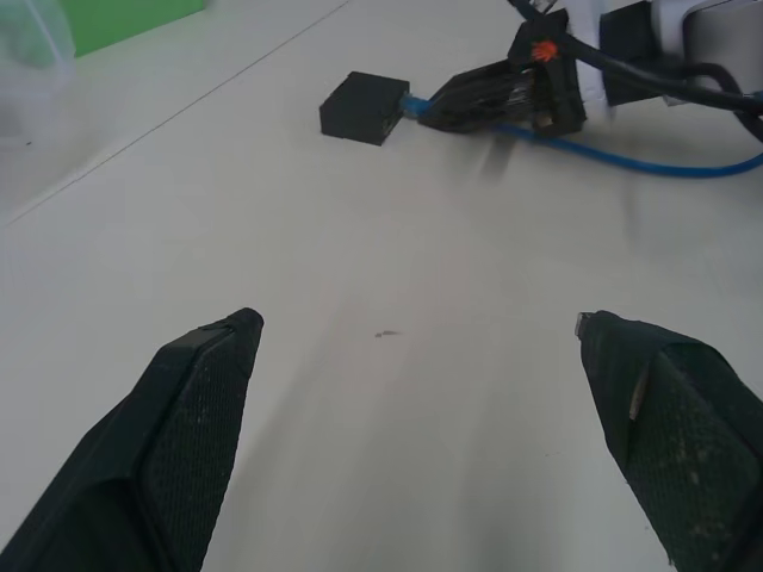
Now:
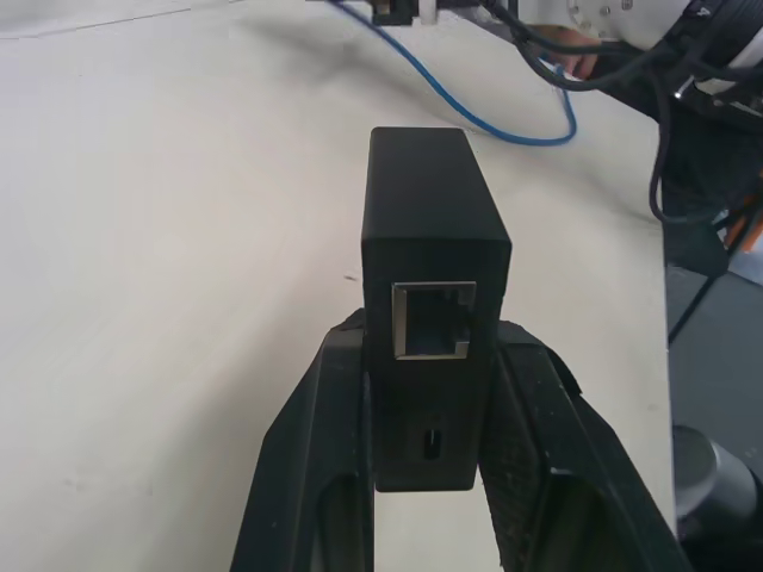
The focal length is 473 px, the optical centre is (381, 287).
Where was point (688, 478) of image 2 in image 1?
out of view
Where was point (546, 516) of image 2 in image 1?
on the gripper
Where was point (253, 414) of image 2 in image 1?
[304, 508]
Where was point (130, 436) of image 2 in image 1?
hidden
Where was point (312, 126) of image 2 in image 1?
[345, 174]
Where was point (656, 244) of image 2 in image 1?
out of view
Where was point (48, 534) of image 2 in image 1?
out of view
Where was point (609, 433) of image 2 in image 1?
on the gripper
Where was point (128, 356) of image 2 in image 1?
hidden
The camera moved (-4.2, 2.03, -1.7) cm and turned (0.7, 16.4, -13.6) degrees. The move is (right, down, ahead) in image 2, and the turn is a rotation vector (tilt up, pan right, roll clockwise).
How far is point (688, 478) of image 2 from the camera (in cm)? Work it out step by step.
Same point in image 1: out of view, so can't triangulate
Depth: about 33.7 cm
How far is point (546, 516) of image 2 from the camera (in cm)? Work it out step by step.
Same point in image 1: it moves with the camera, so can't triangulate
Depth: about 6.1 cm
